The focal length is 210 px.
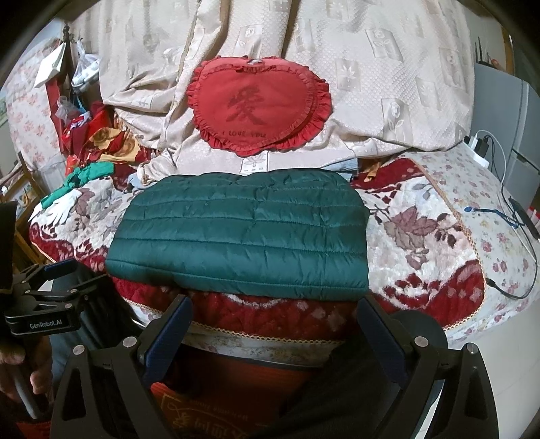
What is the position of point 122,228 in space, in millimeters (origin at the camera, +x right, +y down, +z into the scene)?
(-295, -17, 336)

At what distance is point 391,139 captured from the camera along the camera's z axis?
1.699 feet

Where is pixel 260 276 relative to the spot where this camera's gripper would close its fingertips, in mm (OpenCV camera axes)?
(-14, 12, 122)

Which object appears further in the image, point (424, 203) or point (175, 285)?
point (424, 203)

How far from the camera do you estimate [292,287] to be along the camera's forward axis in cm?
25.1

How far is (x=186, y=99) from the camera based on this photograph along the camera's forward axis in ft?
1.896

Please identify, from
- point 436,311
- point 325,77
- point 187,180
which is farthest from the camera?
point 325,77

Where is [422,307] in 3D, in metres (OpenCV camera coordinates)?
(0.246, 0.115, 0.258)

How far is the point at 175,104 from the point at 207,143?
20.7 cm

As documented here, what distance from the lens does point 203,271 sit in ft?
0.850

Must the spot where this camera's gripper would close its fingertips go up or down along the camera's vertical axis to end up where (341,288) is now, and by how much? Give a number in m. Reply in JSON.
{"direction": "down", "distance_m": 0.029}

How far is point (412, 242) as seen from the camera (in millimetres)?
362

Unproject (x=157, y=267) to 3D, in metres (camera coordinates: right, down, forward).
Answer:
(-0.169, 0.045, 0.274)

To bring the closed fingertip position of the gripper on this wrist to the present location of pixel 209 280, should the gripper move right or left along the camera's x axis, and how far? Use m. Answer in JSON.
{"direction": "left", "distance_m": 0.083}

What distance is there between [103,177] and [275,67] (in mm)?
739

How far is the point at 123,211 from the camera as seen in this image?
1.639 feet

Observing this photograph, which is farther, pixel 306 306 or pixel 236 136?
pixel 236 136

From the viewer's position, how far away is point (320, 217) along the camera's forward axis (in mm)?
298

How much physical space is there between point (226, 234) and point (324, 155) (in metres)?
0.450

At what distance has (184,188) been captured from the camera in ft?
1.215

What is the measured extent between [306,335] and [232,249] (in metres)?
0.169

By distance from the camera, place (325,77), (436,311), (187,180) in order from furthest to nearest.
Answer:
1. (325,77)
2. (187,180)
3. (436,311)

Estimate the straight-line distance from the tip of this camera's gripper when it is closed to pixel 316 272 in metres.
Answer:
0.131

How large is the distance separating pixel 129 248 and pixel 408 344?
15.06 inches

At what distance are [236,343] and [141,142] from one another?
84.0 centimetres

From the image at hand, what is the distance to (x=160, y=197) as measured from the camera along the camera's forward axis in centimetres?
37.0
